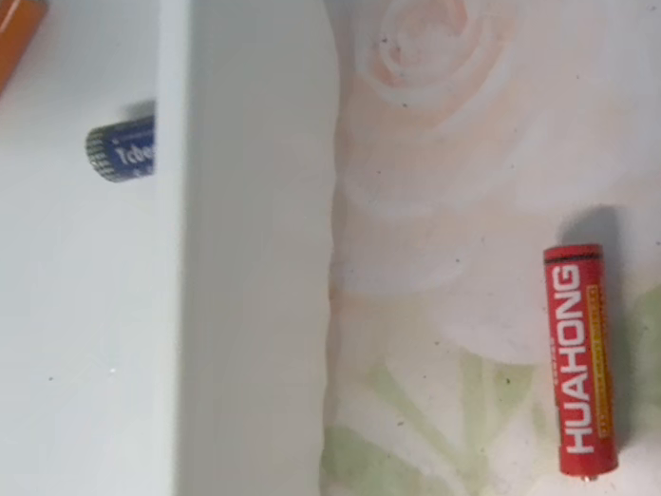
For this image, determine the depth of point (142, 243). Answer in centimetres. Roughly 20.0 cm.
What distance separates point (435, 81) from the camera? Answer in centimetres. Roughly 15.9 cm.
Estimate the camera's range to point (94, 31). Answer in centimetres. Roughly 20.9 cm.
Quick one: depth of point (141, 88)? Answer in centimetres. Roughly 20.1 cm.
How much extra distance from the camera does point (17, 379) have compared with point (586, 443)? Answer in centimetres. Roughly 9.9 cm.
